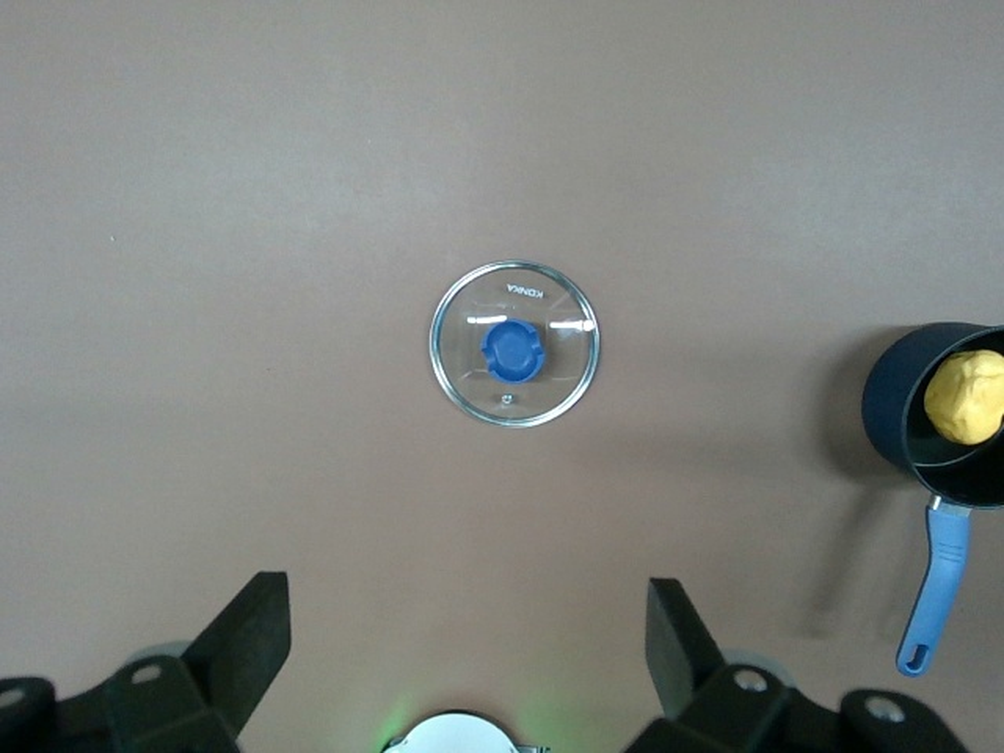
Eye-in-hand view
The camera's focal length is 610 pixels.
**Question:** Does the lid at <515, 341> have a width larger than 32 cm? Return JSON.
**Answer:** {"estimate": false}

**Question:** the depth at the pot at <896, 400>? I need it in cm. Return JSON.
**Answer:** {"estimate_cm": 55.8}

